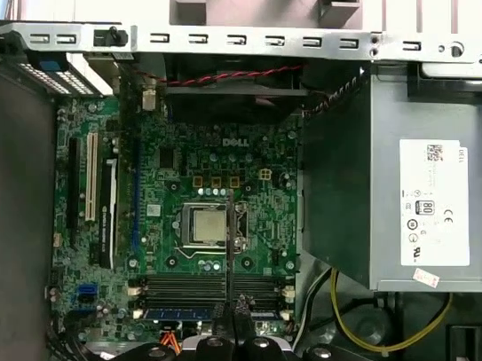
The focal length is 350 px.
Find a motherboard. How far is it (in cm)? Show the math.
Location: (158, 193)
Edges: (55, 215), (299, 226)
Size in the image = √((299 - 55)² + (226 - 215)²) = 244 px
Real size ≈ 24.5 cm
Distance = focal length · real size / size in the image = 350 · 24.5 / 244 = 35.1 cm
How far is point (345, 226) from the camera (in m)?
0.254
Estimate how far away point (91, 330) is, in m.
0.345
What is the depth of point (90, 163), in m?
0.338
